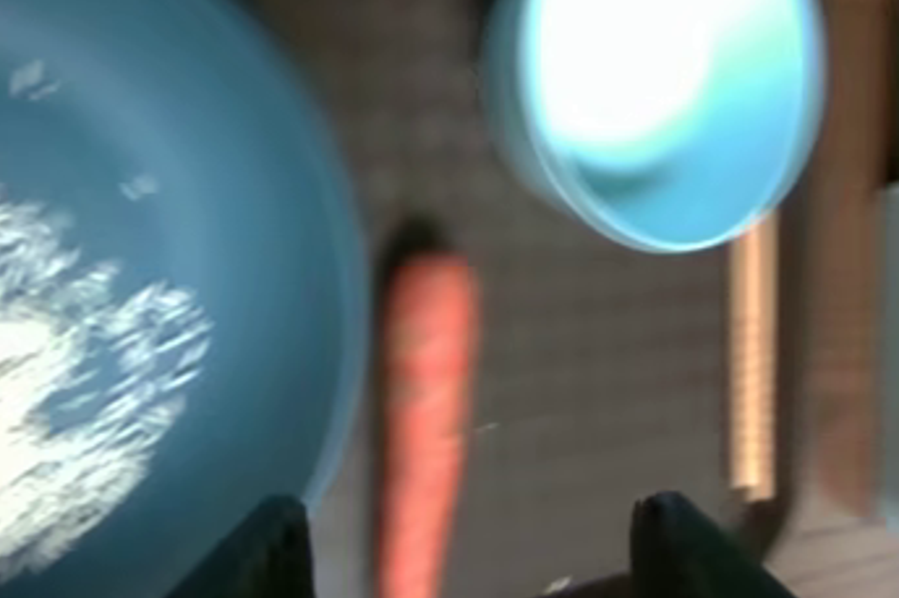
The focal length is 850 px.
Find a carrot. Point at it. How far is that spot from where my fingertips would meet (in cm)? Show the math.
Where the fingertips would meet: pixel (466, 537), depth ≈ 9.5 cm
Carrot: pixel (429, 314), depth ≈ 25.7 cm
Forward = object depth - fingertip depth = 25.7 - 9.5 = 16.2 cm
Right of the fingertips ≈ -1.3 cm
Down from the fingertips ≈ -1.0 cm
Distance = sqrt(forward^2 + right^2 + down^2) = sqrt(16.2^2 + (-1.3)^2 + (-1.0)^2) = 16.3 cm
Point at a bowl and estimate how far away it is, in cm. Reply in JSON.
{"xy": [657, 16], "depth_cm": 30.8}
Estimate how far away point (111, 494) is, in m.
0.234
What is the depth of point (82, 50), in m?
0.222
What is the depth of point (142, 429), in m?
0.238
